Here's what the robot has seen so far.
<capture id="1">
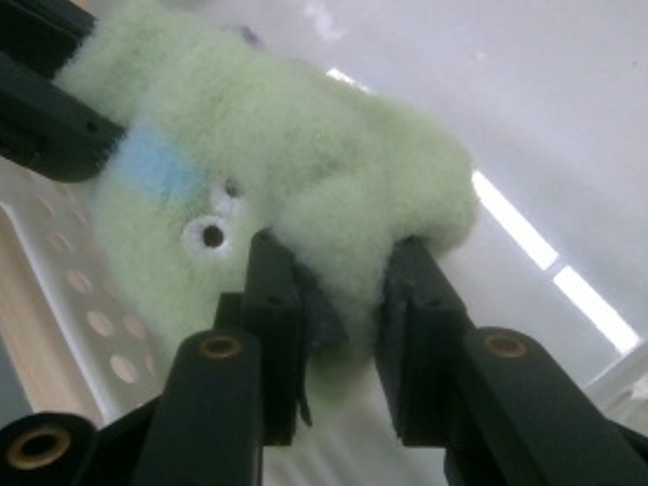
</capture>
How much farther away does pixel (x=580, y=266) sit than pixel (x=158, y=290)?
about 2.2 inches
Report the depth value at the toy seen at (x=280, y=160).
about 3.3 inches
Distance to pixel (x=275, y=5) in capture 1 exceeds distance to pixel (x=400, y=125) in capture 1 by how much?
about 3.9 inches
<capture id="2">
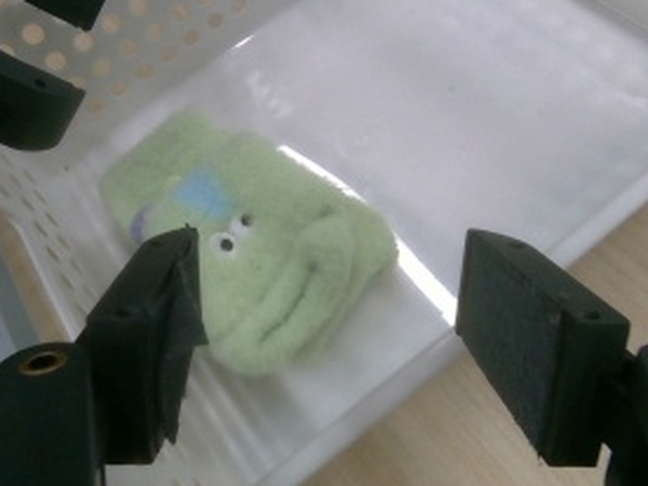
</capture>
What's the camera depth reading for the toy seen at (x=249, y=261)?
about 6.9 inches
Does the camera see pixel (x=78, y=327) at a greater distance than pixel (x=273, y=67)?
no
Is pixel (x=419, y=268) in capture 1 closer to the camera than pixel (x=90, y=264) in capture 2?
yes
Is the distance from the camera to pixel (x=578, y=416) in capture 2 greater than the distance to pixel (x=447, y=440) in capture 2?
no
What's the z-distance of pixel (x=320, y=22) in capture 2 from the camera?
about 10.7 inches
